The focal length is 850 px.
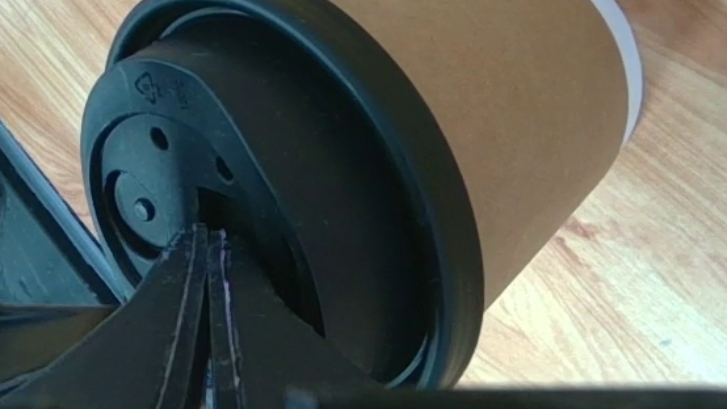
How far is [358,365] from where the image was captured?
130 mm

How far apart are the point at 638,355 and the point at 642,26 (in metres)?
0.085

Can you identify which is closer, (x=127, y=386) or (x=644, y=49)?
(x=127, y=386)

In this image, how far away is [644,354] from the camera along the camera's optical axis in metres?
0.228

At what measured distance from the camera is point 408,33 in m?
0.134

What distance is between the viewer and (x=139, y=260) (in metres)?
0.164

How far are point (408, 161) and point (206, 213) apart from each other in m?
0.038

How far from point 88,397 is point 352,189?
2.29 inches

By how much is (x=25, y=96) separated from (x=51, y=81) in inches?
1.26

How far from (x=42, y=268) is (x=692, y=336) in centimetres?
36.4

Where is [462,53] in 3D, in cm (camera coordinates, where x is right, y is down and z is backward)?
(1.5, -2.4, -13.9)

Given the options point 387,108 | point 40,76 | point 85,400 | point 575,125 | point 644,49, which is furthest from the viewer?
point 40,76

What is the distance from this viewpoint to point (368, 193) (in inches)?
4.93

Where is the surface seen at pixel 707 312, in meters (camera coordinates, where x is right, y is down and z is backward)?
(0.077, 0.024, -0.211)

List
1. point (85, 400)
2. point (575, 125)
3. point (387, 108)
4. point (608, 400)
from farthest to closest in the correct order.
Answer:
point (575, 125) > point (387, 108) > point (85, 400) > point (608, 400)

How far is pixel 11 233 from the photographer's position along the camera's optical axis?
48.1 centimetres

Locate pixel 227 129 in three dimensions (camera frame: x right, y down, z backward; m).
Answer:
(-0.020, -0.011, -0.124)

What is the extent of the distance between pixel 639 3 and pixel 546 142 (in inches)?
2.31

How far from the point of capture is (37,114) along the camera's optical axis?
40.5cm

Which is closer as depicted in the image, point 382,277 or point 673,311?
point 382,277

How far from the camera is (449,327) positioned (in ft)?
0.425

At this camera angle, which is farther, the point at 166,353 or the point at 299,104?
the point at 299,104

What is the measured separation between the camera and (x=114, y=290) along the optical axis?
43.9cm
